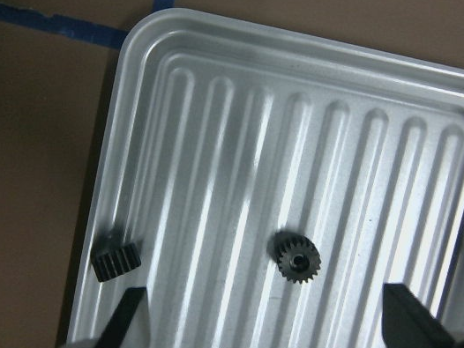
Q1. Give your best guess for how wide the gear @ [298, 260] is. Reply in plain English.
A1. It measures about 2.1cm.

